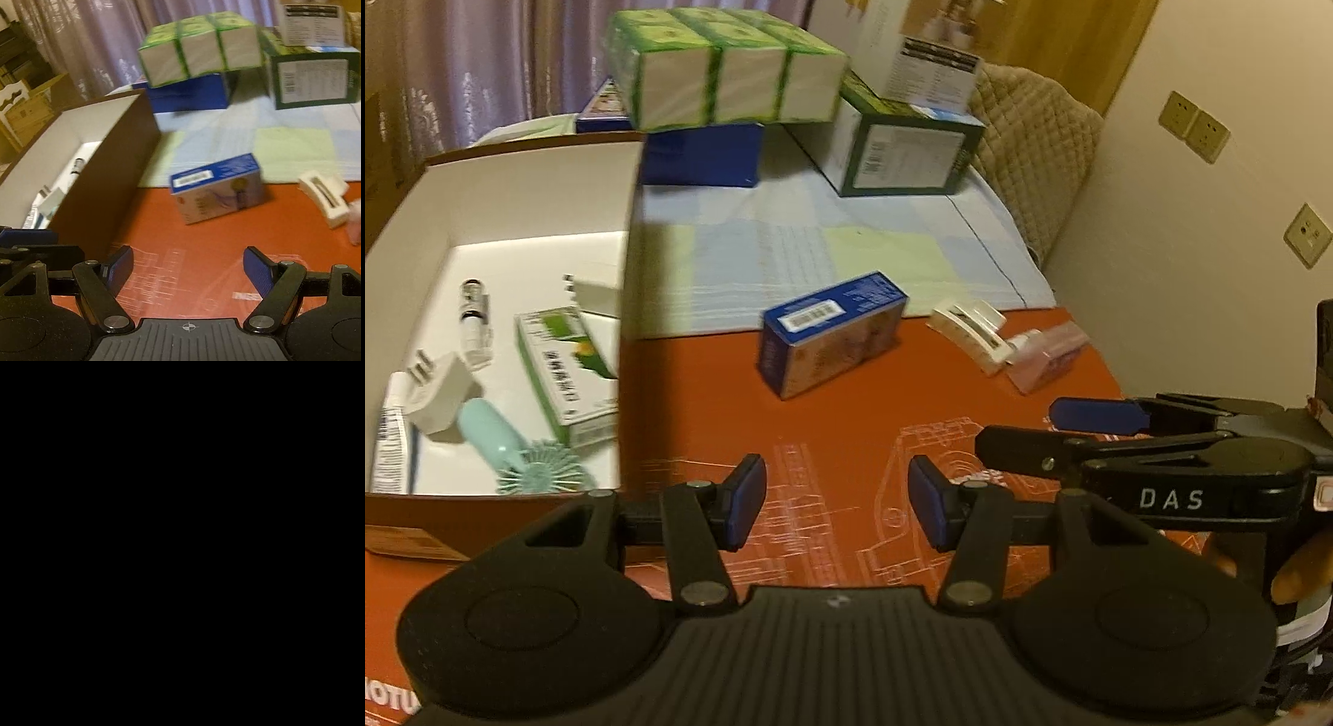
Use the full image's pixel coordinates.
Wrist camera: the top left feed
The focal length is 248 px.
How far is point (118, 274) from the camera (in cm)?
10.4
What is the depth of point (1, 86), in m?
1.204
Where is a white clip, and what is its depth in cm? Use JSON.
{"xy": [325, 194], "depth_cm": 30.4}
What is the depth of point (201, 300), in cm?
27.0
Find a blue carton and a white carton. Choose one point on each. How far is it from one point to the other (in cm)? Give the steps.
Blue carton: pixel (218, 188), depth ~ 31.4 cm
White carton: pixel (308, 6), depth ~ 33.1 cm
Difference across the image ~ 39.7 cm
Depth difference = 33.1 - 31.4 = 1.7 cm
Total distance = sqrt(difference across the image**2 + depth difference**2) = sqrt(39.7**2 + 1.7**2) = 39.7 cm
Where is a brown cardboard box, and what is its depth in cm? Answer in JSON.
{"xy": [110, 174], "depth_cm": 36.0}
